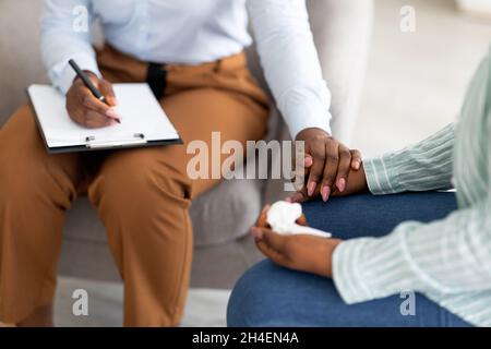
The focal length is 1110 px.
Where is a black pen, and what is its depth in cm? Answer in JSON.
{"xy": [90, 84], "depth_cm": 209.1}
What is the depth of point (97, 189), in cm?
207.4
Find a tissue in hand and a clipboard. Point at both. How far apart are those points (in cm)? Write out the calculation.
Tissue in hand: at (288, 220), depth ≈ 168.6 cm
Clipboard: at (110, 137), depth ≈ 202.6 cm
Gap across the image ≈ 34.2 cm
Depth gap = 202.6 − 168.6 = 34.0 cm
Distance = √(gap across the image² + depth gap²) = √(34.2² + 34.0²) = 48.2 cm
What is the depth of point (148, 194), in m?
2.031
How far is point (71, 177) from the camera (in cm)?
209.4
